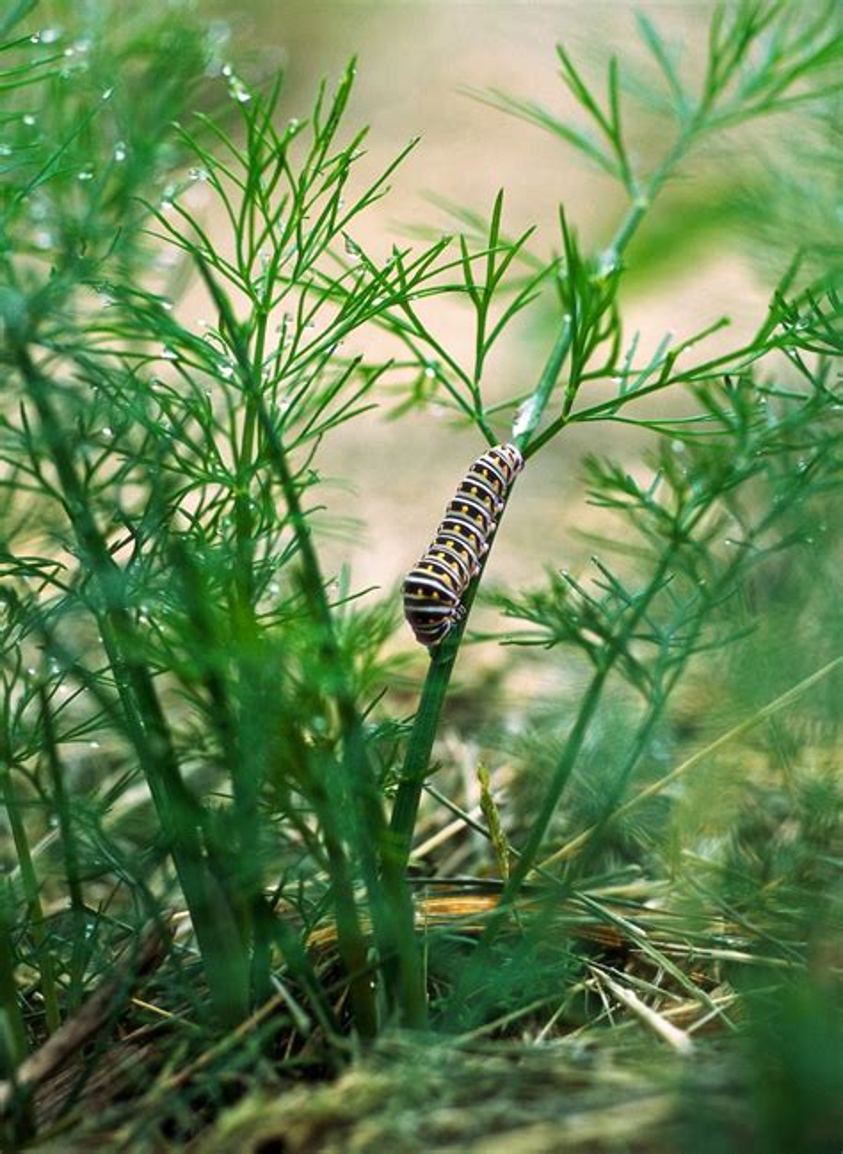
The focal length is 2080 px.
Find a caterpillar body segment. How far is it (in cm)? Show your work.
Position in the image: (459, 546)
Edges: (417, 639), (507, 445)
Size in pixels = √((507 - 417)² + (639 - 445)²) = 214 px
Real size ≈ 3.7 cm
Depth = focal length × real size / size in pixels = 2080 × 3.7 / 214 = 36.0 cm
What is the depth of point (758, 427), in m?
0.376
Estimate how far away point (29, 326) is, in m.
0.320
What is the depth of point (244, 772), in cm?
33.2
